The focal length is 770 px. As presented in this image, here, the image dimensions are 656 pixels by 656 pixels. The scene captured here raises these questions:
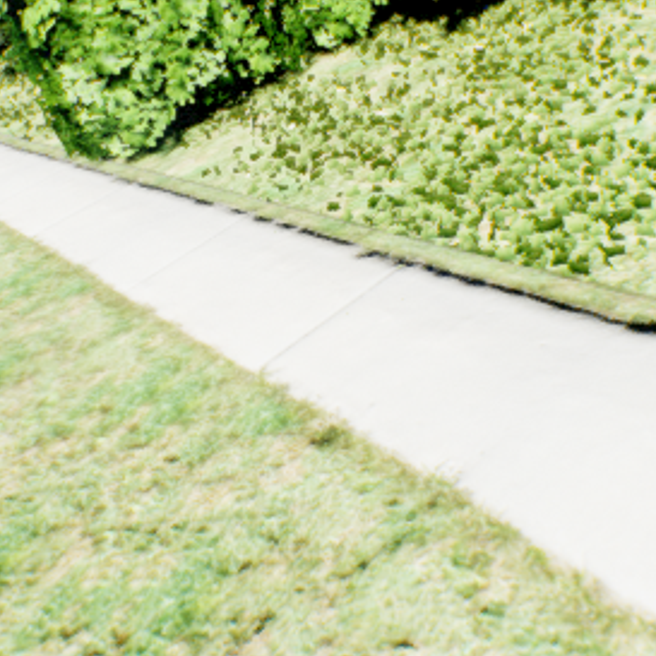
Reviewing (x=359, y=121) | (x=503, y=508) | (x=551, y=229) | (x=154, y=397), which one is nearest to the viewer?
(x=503, y=508)

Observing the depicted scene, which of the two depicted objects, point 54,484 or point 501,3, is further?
point 501,3

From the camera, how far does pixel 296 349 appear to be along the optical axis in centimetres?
421

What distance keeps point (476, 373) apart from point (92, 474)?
191 centimetres

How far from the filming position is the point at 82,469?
3886mm

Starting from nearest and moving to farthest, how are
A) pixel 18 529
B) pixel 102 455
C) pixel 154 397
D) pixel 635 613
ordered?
pixel 635 613
pixel 18 529
pixel 102 455
pixel 154 397

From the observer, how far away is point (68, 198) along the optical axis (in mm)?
7779

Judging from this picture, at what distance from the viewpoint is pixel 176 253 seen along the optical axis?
574 centimetres

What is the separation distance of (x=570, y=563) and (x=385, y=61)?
712 cm

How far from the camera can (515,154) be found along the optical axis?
538 centimetres

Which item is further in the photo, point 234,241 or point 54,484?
point 234,241

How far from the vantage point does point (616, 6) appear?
7635mm

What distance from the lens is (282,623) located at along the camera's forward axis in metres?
2.85

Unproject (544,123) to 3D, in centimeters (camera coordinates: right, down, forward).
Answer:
(163, -159, 589)

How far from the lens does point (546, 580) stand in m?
2.70

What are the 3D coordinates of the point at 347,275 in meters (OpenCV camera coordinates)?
(0.10, -0.35, 4.70)

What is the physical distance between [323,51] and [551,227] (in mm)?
6307

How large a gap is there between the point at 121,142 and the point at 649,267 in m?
6.58

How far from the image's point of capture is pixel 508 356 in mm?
3653

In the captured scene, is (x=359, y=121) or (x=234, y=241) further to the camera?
(x=359, y=121)

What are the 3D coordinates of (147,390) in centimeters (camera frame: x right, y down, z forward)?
(-102, 32, 430)

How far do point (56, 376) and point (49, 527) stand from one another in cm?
135

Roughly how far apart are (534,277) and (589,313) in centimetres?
43
